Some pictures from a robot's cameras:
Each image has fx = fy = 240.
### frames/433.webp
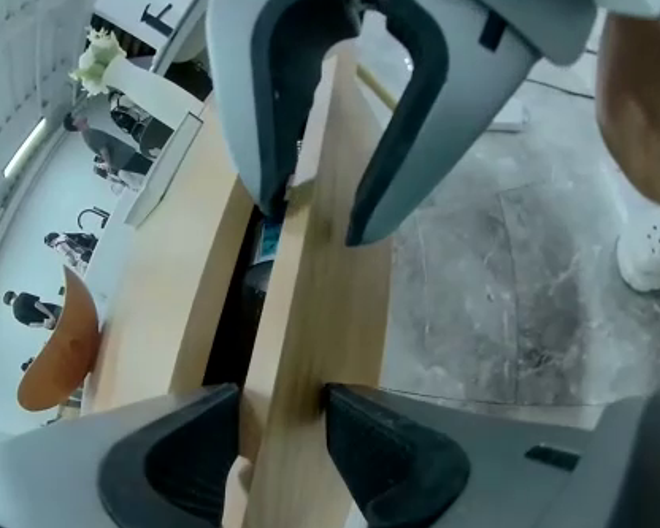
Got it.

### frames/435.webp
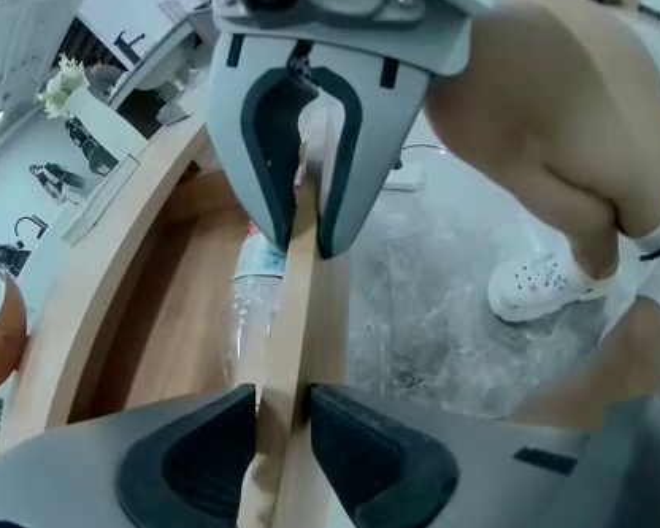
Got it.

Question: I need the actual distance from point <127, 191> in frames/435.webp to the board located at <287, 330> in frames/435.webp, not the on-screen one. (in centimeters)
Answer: roughly 33.8 cm

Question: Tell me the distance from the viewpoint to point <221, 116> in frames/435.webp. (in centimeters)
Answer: Depth: 9.4 cm.

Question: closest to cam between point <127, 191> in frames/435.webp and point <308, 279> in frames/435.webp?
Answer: Point <308, 279> in frames/435.webp is nearer.

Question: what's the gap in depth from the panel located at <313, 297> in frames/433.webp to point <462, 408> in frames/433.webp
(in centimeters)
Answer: The gap is 25.7 cm.

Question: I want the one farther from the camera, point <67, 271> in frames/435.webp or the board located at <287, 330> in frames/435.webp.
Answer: That's point <67, 271> in frames/435.webp.

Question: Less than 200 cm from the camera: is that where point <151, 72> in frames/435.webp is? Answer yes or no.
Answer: Yes.

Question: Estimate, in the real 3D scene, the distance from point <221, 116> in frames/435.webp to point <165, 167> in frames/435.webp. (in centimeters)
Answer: Around 17.1 cm, point to point.

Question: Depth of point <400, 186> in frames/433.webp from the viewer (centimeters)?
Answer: I'd estimate 8.3 cm.

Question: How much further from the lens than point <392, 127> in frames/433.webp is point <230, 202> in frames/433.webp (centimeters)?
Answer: Point <230, 202> in frames/433.webp is farther by 3.3 cm.

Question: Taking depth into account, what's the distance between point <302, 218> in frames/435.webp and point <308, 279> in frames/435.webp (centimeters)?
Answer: I get 3.6 cm.

